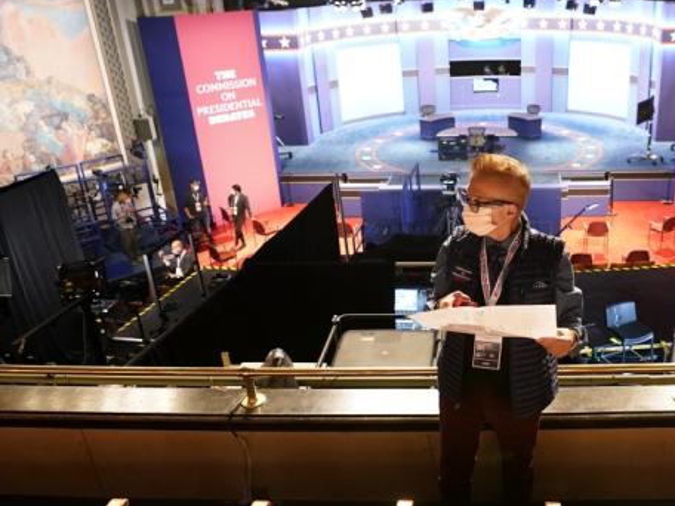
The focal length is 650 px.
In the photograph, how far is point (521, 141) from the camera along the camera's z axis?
18024mm

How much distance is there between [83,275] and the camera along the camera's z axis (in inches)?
273

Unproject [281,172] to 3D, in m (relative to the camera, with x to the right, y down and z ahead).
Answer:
(-1.18, -1.90, 16.52)

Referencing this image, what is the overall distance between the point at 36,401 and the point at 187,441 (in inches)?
27.1

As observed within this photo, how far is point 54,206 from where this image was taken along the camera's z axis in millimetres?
10196

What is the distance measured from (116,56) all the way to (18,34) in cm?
166

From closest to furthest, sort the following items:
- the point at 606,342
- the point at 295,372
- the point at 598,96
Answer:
1. the point at 295,372
2. the point at 606,342
3. the point at 598,96

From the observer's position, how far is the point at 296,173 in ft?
52.7

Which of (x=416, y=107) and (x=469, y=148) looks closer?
(x=469, y=148)

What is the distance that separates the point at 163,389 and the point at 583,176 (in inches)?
466

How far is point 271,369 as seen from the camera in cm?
287

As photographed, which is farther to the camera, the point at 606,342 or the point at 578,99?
the point at 578,99

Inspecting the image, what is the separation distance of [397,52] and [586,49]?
6002 millimetres

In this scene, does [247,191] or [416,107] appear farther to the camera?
[416,107]

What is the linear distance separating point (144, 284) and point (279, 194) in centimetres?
547

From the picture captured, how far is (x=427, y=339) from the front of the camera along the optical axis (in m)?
4.63

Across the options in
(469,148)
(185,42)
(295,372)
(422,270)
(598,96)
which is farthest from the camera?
(598,96)

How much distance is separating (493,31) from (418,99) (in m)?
3.25

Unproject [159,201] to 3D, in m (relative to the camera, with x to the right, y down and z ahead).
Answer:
(-3.33, -0.95, 13.93)

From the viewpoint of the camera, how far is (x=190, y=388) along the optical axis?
315 centimetres

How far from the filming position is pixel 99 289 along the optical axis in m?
7.80

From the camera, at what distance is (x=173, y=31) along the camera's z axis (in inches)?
507

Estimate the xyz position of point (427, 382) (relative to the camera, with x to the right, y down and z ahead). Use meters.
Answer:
(0.41, 0.58, 2.86)
